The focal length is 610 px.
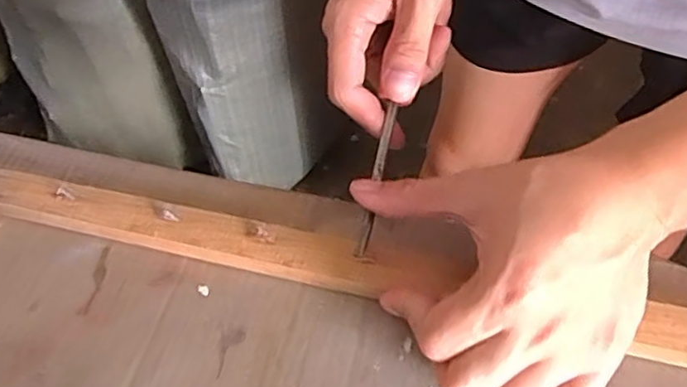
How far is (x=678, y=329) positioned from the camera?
0.300 metres

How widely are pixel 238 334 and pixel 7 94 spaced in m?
1.142

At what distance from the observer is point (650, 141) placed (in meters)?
0.282

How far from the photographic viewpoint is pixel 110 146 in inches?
44.91

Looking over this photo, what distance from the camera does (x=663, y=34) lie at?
471 millimetres

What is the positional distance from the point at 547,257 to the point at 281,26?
72.3 centimetres

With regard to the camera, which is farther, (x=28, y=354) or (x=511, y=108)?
(x=511, y=108)

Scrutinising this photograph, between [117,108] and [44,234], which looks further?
[117,108]

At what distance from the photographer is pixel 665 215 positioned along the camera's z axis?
28.4 centimetres

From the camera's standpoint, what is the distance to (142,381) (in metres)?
0.299

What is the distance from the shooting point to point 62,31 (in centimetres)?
95.0

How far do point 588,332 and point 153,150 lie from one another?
1.024 m

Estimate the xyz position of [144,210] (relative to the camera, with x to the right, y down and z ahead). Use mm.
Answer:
(-112, 9, 335)

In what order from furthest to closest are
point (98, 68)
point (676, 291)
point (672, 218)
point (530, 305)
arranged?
point (98, 68) → point (676, 291) → point (672, 218) → point (530, 305)

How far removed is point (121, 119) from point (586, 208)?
99.1 cm

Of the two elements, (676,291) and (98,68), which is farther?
(98,68)

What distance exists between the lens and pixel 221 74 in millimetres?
913

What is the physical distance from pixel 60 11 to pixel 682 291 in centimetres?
88.5

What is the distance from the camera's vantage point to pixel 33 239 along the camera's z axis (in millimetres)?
342

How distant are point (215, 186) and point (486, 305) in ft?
0.582

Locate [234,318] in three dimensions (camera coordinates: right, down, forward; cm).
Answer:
(-5.7, 6.4, 31.8)

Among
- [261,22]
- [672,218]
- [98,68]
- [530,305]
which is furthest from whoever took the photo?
[98,68]

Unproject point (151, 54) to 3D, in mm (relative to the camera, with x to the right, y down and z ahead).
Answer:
(-333, -241, 1011)
